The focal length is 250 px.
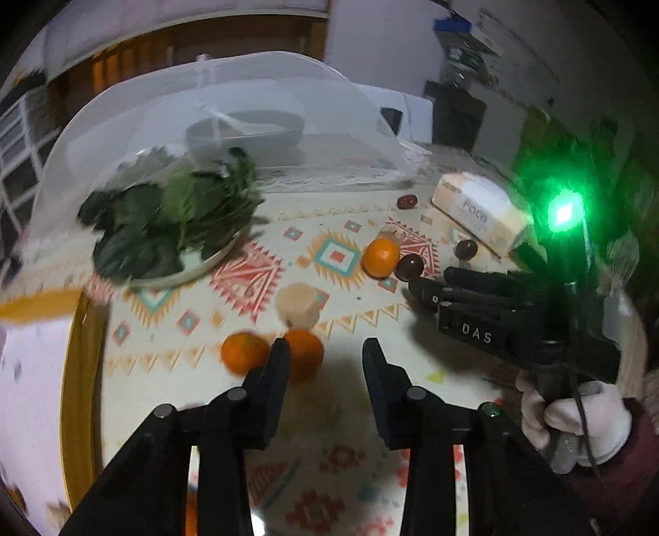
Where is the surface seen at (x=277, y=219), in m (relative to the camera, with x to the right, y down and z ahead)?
(-0.058, -0.071, 0.287)

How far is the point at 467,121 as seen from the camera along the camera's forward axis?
112.0 centimetres

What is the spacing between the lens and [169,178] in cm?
19.4

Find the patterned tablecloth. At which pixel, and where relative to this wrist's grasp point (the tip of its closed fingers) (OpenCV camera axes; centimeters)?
[342, 417], offset (1.1, 5.8, 2.3)

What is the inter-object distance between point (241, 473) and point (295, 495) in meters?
0.105

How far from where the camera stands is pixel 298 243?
261 millimetres

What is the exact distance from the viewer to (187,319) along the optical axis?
0.187 meters

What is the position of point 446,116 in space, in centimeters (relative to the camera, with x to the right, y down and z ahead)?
(67.2, -91.8, 108.7)

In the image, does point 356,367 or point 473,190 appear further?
point 473,190

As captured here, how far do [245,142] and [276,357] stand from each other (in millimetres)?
268

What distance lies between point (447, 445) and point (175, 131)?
0.515 meters

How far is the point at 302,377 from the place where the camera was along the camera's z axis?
0.155 meters

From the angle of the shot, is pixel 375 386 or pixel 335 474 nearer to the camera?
pixel 375 386

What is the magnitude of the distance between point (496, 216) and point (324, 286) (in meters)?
0.242

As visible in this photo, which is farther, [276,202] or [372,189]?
[372,189]

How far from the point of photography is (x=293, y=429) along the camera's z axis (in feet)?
0.473

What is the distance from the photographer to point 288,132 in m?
0.291

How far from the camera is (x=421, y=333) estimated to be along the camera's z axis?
0.671 feet
